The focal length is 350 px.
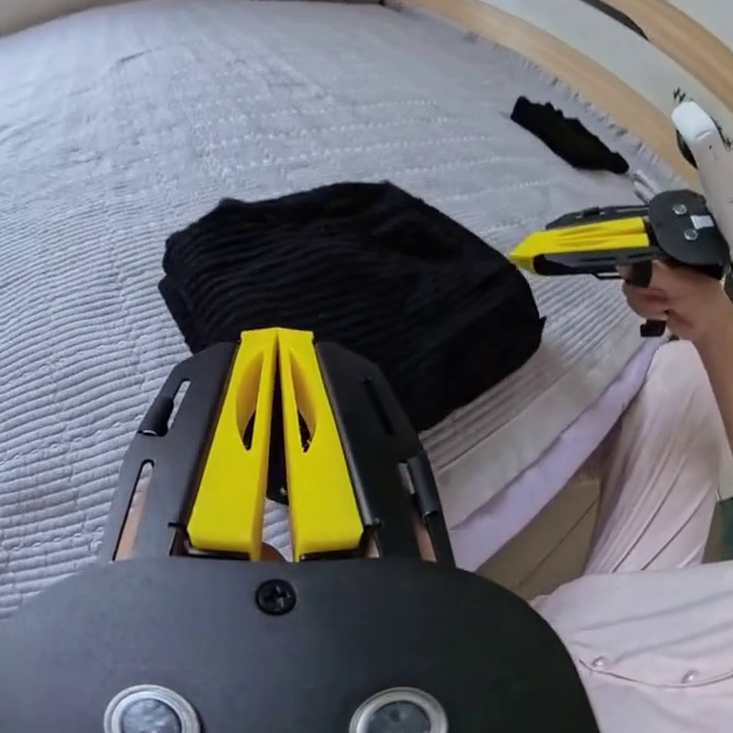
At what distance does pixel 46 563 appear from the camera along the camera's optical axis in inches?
5.66

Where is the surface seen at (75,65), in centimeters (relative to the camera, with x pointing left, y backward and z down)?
(60.9, -40.2, -66.3)

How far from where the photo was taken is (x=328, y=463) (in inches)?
3.12

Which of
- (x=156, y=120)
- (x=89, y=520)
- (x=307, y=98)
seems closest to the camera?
(x=89, y=520)

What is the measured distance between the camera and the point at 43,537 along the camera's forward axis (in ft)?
0.490

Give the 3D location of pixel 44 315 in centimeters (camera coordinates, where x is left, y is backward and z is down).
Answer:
(25.9, -20.4, -3.4)

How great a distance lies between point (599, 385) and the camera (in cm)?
35.0

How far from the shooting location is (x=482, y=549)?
0.250m

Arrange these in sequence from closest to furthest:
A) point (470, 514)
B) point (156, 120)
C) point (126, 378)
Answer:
1. point (126, 378)
2. point (470, 514)
3. point (156, 120)

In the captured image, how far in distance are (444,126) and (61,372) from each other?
0.634 m

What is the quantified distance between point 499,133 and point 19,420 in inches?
31.57

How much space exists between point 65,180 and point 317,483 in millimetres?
451

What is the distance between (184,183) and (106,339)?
20.2 centimetres

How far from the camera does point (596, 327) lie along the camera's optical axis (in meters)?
0.379

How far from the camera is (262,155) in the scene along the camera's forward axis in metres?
0.358

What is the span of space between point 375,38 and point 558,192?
716 millimetres

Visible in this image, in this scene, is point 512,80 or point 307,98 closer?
point 307,98

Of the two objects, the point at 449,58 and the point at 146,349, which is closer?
the point at 146,349

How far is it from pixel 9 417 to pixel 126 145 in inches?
14.23

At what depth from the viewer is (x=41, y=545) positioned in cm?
14.7

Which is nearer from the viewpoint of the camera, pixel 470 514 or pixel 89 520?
pixel 89 520

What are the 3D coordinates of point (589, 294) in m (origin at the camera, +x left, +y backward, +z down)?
(-0.286, -0.400, -0.079)

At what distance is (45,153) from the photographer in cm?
27.7
